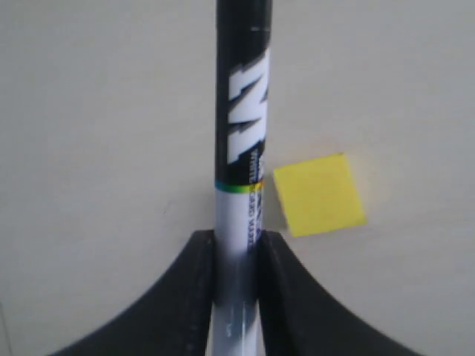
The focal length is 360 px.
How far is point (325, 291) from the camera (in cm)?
8.3
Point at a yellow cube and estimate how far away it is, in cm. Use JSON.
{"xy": [318, 194], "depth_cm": 29.5}
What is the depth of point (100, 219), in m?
0.425
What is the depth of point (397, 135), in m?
0.336
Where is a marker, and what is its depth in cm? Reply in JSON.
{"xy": [241, 148], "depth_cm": 9.0}
